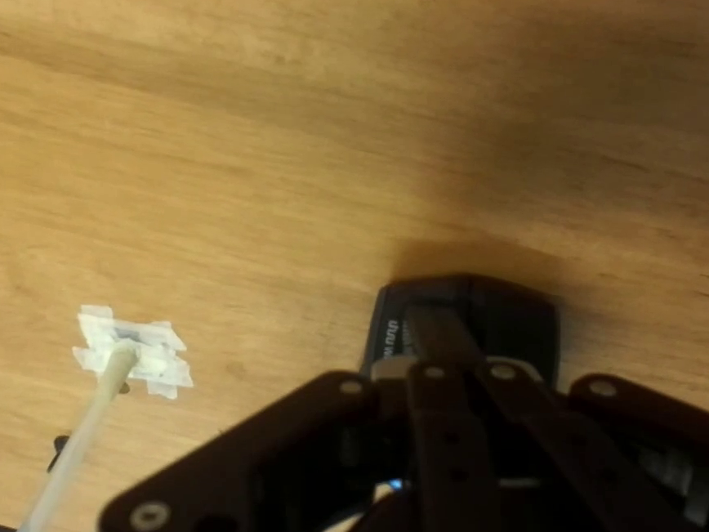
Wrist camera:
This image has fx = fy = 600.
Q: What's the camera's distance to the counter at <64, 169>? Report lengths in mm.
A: 186 millimeters, roughly.
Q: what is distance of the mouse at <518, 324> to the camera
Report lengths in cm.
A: It's roughly 17.8 centimeters from the lens.
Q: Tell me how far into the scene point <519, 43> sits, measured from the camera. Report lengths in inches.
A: About 5.9 inches from the camera.
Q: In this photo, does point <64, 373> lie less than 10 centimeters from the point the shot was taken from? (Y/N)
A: N
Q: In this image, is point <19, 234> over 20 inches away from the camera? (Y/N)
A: N
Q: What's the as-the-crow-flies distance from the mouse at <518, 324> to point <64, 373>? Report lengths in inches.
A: My estimate is 7.4 inches.
